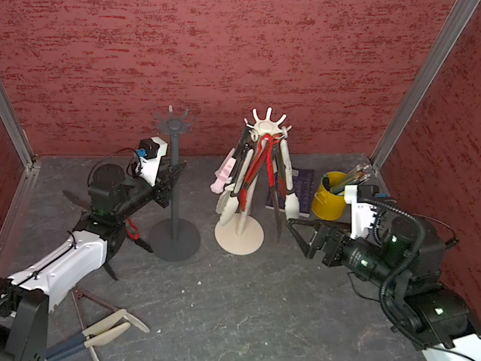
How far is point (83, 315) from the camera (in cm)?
88.7
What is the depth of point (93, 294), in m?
0.926
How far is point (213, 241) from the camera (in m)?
1.033
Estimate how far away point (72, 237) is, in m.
0.610
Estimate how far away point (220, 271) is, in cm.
97.4
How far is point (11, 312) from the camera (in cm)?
49.5
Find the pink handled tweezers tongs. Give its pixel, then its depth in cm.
(223, 172), 79.6 cm
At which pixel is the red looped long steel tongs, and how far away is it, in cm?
(269, 139), 70.9 cm
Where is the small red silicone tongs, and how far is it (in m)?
(267, 139), 0.703 m
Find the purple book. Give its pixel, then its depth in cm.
(305, 178), 116.7 cm
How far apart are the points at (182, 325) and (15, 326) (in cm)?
50.1
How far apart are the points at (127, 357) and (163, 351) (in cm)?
8.2
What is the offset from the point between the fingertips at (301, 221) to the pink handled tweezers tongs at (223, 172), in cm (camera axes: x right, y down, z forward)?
-13.8, -9.9, 10.5
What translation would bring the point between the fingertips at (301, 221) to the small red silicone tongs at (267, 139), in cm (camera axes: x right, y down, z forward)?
-6.2, -15.7, 1.1
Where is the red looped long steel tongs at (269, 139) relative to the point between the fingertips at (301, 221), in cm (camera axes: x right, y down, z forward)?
-5.7, -15.8, 1.8
